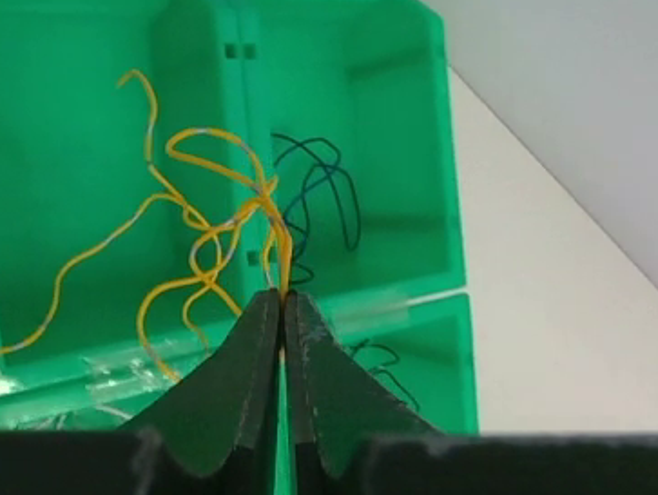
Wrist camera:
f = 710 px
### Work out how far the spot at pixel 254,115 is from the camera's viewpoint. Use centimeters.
30.5 centimeters.

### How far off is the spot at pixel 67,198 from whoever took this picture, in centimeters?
Estimated at 33.3 centimeters.

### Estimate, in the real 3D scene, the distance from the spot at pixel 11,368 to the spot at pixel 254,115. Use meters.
Estimated: 0.141 meters.

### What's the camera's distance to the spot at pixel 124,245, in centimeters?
Around 34.9 centimeters.

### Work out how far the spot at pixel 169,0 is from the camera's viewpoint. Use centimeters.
Around 32.3 centimeters.

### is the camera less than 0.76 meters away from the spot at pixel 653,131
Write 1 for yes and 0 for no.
1

